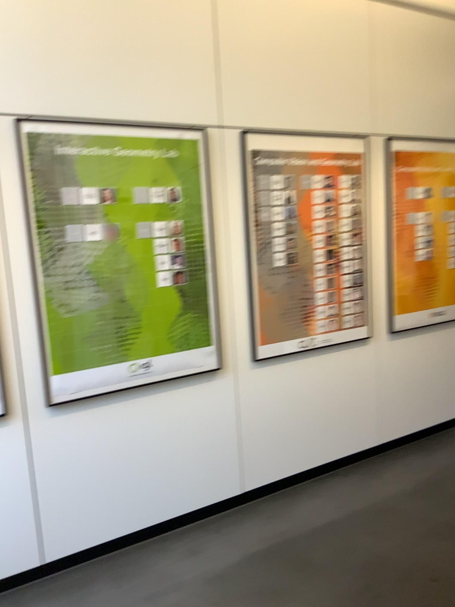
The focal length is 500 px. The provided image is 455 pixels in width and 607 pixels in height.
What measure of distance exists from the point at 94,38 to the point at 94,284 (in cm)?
113

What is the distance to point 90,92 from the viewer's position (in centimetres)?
231

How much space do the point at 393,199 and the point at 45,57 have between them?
7.36ft

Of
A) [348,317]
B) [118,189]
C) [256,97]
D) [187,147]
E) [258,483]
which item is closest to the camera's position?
[118,189]

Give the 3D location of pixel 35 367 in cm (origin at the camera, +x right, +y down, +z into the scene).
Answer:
(-88, 32, 229)

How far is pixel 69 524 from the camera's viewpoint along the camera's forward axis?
2.44 metres

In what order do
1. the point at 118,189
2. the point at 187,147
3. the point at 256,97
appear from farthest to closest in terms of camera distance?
the point at 256,97 → the point at 187,147 → the point at 118,189

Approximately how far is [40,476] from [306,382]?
1.59 meters

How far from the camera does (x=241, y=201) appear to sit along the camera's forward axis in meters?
2.76

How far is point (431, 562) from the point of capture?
232 cm

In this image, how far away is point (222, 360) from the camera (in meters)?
2.80

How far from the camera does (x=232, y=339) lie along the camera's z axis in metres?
2.81

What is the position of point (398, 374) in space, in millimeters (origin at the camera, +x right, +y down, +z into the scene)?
(1205, 546, 3510)

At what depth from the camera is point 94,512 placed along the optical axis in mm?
2504

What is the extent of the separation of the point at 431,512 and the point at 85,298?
2148 millimetres

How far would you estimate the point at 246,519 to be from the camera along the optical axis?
276 centimetres

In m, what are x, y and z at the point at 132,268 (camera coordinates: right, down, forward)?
(-0.46, -0.14, 2.46)

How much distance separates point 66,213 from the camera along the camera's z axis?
2.29 meters

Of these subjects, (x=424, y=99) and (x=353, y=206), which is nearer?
(x=353, y=206)

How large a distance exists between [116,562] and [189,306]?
1317mm

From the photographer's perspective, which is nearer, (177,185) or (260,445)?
(177,185)

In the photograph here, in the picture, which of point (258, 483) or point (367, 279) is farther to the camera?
point (367, 279)

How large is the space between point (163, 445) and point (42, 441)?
2.06 ft
